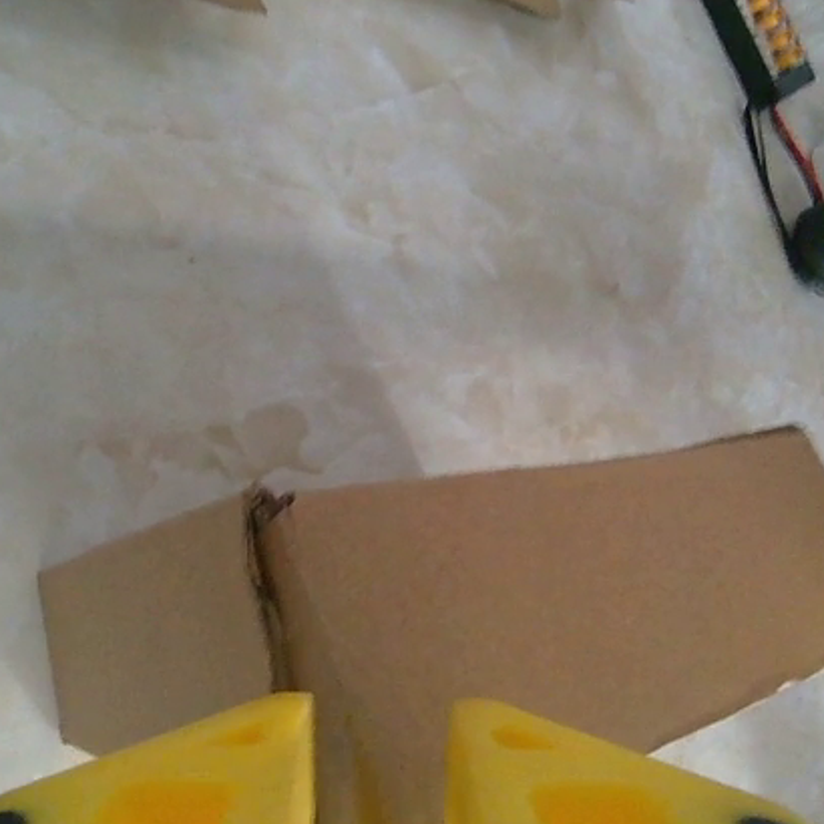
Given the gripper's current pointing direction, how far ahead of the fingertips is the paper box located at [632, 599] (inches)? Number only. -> 2.1
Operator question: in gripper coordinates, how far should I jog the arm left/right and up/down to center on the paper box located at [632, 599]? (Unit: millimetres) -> right 48 and down 21
